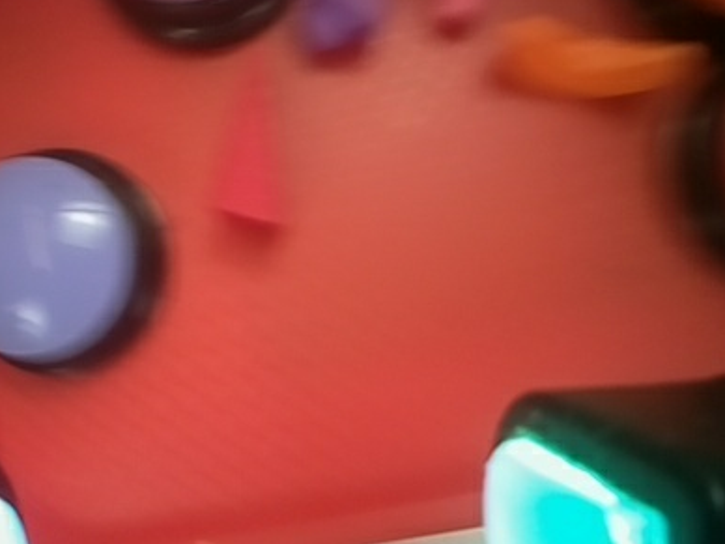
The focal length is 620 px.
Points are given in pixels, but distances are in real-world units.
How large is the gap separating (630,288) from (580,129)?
0.063 m

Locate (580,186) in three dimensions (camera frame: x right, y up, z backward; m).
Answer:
(0.082, 0.032, -0.245)

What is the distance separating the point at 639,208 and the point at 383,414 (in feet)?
0.406

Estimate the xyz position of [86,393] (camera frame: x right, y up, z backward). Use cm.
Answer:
(-10.7, -4.8, -23.0)

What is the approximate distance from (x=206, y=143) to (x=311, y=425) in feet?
0.385

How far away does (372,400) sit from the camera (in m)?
0.236

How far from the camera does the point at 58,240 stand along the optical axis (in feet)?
0.664

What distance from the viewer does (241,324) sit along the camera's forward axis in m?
0.235

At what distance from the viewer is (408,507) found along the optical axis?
0.771 ft

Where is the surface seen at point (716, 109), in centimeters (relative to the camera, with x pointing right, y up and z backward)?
(12.6, 5.7, -23.0)

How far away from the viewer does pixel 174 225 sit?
236mm

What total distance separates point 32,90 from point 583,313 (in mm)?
236

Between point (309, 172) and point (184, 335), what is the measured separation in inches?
3.15

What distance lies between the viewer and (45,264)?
0.201 m

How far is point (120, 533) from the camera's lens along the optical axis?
0.749ft

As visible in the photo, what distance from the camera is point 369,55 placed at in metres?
0.244

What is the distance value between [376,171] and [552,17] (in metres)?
0.092

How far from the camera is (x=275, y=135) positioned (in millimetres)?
240
